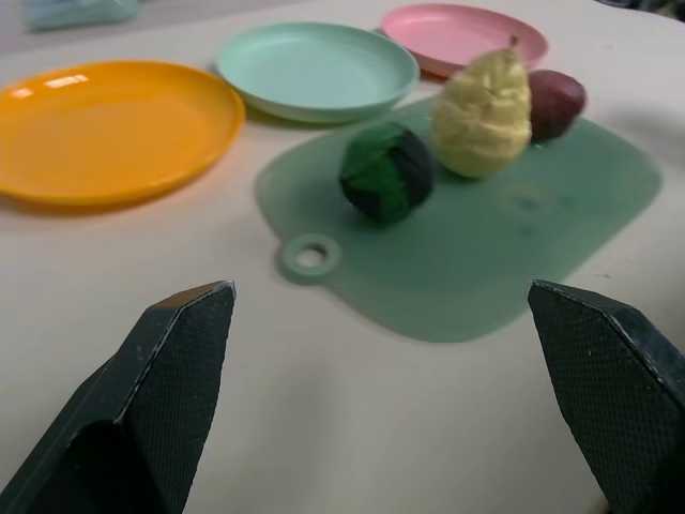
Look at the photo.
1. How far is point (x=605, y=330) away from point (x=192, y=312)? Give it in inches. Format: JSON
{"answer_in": 2.9}
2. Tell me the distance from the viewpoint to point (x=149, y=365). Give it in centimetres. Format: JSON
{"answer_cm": 6.2}
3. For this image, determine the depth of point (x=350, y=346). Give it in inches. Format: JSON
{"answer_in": 8.2}
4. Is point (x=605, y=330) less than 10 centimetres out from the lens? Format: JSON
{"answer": true}
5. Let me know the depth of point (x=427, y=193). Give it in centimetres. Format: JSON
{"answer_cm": 24.9}
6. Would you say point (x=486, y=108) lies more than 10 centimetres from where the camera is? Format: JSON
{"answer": true}
